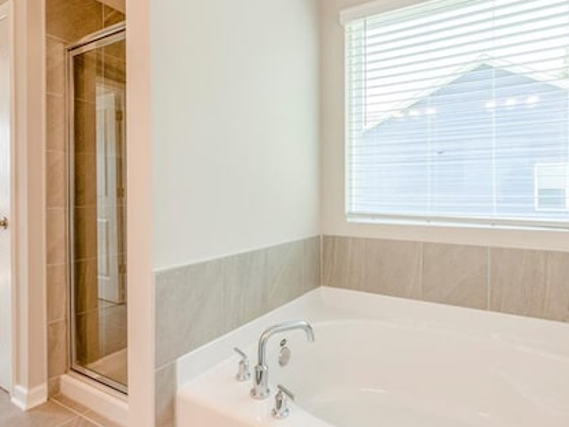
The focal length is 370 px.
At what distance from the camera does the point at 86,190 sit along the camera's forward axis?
7.43ft

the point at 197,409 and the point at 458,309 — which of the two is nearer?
the point at 197,409

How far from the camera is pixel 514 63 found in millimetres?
1564

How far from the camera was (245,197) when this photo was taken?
1.59 m

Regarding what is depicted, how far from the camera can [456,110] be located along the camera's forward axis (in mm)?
1726

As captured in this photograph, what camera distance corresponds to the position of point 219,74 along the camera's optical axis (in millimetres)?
1410

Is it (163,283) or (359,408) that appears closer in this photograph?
(163,283)

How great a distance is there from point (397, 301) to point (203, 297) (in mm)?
1068

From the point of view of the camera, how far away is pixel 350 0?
1.97m

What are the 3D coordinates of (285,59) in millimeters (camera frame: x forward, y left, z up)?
(1788, -6, 780)

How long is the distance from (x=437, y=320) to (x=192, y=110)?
1520mm

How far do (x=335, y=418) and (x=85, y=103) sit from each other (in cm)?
219

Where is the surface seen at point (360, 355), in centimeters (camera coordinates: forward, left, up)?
(188, -38, -70)

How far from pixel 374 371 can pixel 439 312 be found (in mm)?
435

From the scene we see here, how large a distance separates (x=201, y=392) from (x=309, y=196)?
1.11m

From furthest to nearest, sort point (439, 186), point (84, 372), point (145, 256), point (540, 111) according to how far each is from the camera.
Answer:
1. point (84, 372)
2. point (439, 186)
3. point (540, 111)
4. point (145, 256)

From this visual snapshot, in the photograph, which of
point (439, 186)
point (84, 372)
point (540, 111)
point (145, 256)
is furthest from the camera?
point (84, 372)

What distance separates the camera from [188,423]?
1.29 meters

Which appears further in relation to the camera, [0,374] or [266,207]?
[0,374]

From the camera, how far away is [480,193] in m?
1.70

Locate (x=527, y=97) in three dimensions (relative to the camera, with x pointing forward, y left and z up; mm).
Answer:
(1554, -1093, 523)

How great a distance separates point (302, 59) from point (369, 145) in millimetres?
600

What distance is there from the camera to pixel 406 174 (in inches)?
75.0
